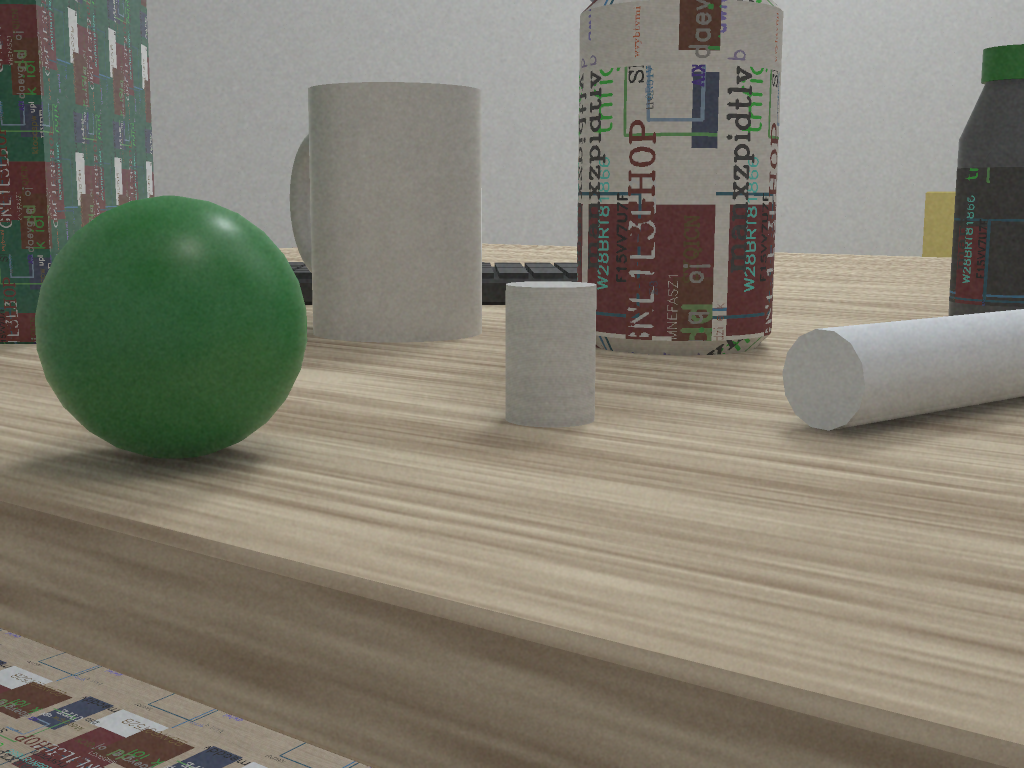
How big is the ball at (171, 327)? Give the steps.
Actual size: about 5.4 cm
Endpoints: (35, 327), (306, 327)
Apparent size = 306 - 35 = 271 px
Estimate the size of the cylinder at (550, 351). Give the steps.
Actual size: about 3.6 cm
Endpoints: (550, 426), (551, 281)
Apparent size = sqrt((551 - 550)^2 + (426 - 281)^2) = 145 px
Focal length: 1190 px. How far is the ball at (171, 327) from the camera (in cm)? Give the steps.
Distance = focal length * actual size / apparent size = 1190 * 5.4 / 271 = 23.7 cm
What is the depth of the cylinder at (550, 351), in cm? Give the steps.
Distance = focal length * actual size / apparent size = 1190 * 3.6 / 145 = 29.5 cm
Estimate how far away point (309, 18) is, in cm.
367.1
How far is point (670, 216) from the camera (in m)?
0.424
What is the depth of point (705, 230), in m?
0.424
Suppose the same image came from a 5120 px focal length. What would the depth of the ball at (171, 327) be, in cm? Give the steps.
Distance = focal length * actual size / apparent size = 5120 * 5.4 / 271 = 102.0 cm
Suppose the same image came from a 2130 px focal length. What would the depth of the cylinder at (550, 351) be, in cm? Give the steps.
Distance = focal length * actual size / apparent size = 2130 * 3.6 / 145 = 52.9 cm
